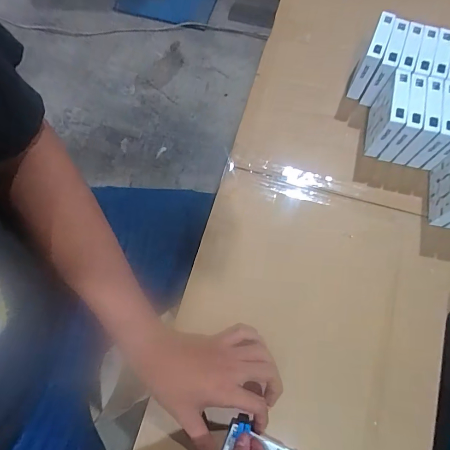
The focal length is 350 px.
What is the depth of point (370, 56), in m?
0.519
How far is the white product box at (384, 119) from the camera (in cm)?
50.1
